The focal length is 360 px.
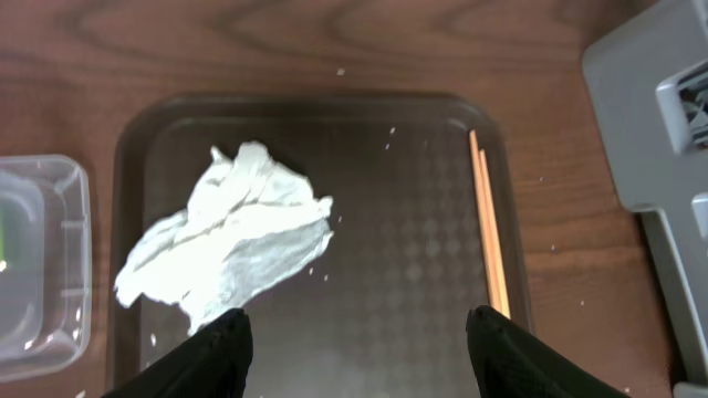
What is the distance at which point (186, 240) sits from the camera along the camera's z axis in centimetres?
23.9

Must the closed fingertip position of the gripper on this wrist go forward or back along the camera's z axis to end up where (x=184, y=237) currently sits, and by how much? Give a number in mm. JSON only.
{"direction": "forward", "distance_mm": 143}

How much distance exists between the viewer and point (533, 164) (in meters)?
0.328

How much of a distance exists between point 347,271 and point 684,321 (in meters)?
0.294

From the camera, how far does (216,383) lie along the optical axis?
0.080m

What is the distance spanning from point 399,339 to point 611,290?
0.665ft

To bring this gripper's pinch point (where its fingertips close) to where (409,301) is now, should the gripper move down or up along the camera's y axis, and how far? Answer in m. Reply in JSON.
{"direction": "down", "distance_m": 0.046}

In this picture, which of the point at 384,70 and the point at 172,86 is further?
the point at 384,70

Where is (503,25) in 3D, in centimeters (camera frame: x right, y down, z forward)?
(14.5, -17.1, 35.1)

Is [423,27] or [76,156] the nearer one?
[76,156]

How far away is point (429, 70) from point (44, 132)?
307 millimetres

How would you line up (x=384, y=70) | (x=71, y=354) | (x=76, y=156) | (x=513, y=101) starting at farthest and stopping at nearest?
1. (x=513, y=101)
2. (x=384, y=70)
3. (x=76, y=156)
4. (x=71, y=354)

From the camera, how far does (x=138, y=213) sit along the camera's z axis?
0.830 ft

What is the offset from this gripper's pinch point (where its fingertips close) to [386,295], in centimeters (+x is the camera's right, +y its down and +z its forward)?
(2.4, 4.1, 18.1)

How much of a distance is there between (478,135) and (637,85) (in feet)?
0.482

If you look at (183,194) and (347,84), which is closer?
(183,194)

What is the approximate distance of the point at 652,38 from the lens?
0.973 ft

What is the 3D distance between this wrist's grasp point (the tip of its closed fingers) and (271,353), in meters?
0.185

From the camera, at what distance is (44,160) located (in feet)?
0.803

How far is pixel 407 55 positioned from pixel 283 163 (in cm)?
15.1

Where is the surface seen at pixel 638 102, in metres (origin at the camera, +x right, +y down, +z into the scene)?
(0.248, -0.085, 0.312)

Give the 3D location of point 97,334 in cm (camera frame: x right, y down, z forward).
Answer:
(-17.1, 8.9, 23.5)

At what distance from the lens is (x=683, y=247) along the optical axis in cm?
29.0

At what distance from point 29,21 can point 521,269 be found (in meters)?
0.434

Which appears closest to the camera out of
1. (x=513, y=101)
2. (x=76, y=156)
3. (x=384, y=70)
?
(x=76, y=156)

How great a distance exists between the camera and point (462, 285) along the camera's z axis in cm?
29.0

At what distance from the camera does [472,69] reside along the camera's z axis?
1.099 feet
